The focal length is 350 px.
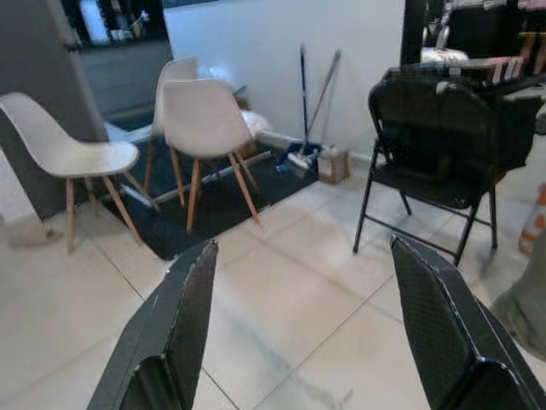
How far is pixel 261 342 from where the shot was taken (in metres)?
1.036

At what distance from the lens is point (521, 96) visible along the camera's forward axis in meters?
0.959

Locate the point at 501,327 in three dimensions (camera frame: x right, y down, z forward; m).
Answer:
(0.047, 0.026, 0.072)

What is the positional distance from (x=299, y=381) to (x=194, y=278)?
3.139 ft

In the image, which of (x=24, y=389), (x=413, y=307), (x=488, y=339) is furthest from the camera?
(x=24, y=389)

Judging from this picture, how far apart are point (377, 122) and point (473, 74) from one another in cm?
31.1

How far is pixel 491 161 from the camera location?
3.126 ft

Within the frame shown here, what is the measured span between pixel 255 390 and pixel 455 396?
3.147 feet

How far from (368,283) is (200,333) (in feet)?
3.883

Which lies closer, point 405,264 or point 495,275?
point 405,264

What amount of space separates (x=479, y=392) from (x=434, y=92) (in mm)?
1027

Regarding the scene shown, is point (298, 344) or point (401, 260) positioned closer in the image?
point (401, 260)

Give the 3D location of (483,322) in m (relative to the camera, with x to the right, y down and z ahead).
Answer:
(0.043, 0.025, 0.072)

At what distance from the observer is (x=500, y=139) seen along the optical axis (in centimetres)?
96.0

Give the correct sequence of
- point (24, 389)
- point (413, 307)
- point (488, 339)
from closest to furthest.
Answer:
point (488, 339) → point (413, 307) → point (24, 389)

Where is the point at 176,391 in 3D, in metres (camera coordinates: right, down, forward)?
(-0.020, 0.038, 0.071)

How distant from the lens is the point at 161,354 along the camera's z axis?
0.220ft

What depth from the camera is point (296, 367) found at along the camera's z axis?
95.7cm

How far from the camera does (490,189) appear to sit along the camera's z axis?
1.040 m

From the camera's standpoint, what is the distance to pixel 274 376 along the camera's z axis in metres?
0.942

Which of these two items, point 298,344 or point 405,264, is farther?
point 298,344

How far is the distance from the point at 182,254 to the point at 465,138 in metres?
1.060

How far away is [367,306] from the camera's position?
1113 millimetres
